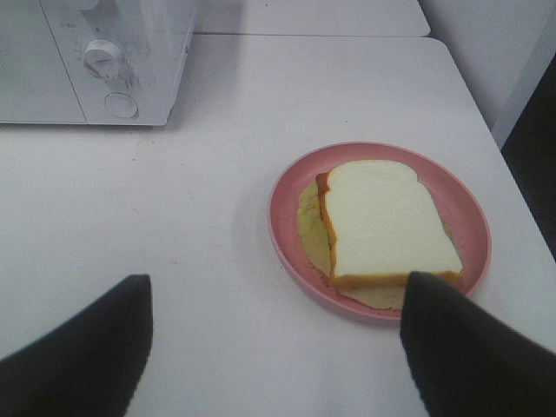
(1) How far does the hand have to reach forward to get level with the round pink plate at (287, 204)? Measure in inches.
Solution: 12.1 inches
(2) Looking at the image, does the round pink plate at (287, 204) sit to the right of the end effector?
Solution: yes
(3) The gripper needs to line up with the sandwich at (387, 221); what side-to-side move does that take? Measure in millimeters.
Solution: 103 millimeters right
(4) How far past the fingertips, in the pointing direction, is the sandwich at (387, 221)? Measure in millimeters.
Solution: 250 millimeters
